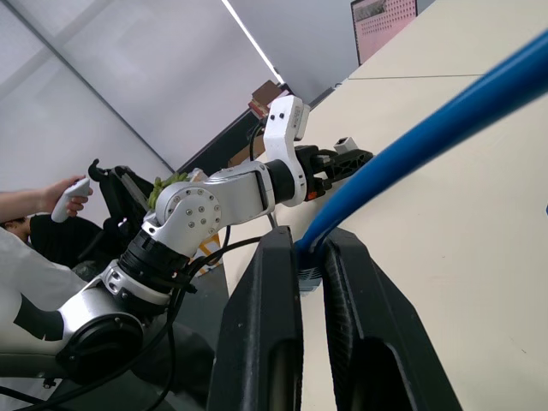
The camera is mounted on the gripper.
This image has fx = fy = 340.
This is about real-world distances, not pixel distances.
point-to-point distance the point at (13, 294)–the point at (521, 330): 36.3 cm
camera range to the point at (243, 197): 32.8 cm
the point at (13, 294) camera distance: 27.7 cm
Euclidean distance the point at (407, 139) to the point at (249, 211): 28.3 cm
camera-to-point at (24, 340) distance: 26.3 cm
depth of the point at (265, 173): 33.6 cm
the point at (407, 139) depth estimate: 5.5 cm
